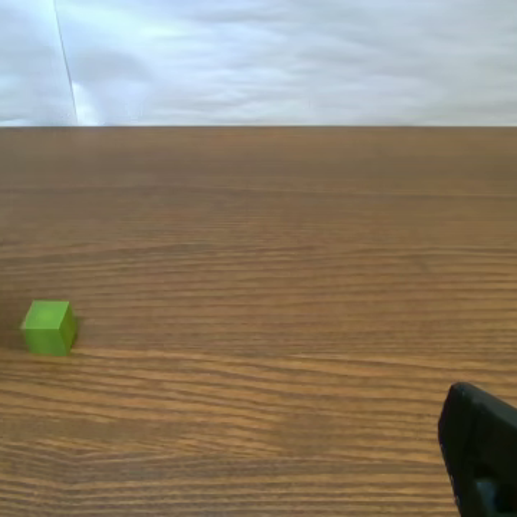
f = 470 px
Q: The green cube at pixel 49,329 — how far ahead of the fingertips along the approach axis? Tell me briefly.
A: About 180 mm.
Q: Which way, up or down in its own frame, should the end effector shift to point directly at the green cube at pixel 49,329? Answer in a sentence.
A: Move down.
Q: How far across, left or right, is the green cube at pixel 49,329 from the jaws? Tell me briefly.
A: Something like 109 mm left.
